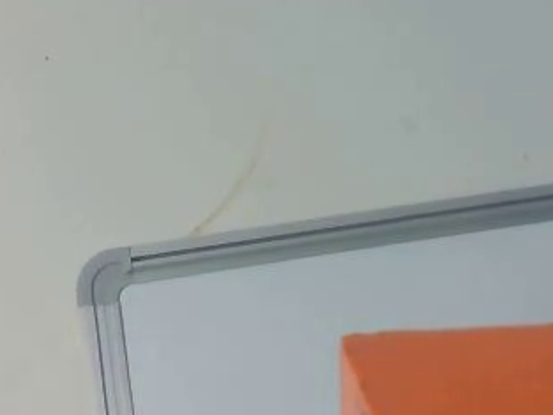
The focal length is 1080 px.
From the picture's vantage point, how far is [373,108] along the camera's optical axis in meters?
0.518

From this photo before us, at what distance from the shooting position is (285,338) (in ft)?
1.498

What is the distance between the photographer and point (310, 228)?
0.482 meters

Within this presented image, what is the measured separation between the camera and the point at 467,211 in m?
0.488

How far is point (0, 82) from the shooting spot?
0.520m

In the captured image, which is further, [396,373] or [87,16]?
[87,16]

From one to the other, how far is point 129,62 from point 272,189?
10.0 centimetres

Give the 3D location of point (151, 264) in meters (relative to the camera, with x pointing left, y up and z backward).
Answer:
(0.055, -0.025, -0.471)

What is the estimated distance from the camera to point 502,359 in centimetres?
14.1

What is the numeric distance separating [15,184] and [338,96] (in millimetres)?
158

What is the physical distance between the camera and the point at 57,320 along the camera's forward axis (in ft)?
1.511

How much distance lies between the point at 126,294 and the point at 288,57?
0.484ft

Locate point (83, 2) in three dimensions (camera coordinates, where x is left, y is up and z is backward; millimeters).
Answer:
(97, 104, -545)

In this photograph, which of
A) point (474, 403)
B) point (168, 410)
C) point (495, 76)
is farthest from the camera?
point (495, 76)

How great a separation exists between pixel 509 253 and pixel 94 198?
18.6 centimetres

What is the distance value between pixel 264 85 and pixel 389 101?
2.37 inches

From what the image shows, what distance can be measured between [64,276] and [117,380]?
0.182 ft

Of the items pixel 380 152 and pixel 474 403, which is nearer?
pixel 474 403

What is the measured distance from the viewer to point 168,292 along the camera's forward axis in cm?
46.6

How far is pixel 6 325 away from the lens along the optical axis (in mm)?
458

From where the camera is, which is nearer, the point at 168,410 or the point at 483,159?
the point at 168,410

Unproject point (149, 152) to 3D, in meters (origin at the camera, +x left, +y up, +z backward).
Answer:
(0.059, 0.026, -0.503)

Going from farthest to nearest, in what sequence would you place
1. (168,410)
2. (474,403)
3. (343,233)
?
(343,233) → (168,410) → (474,403)
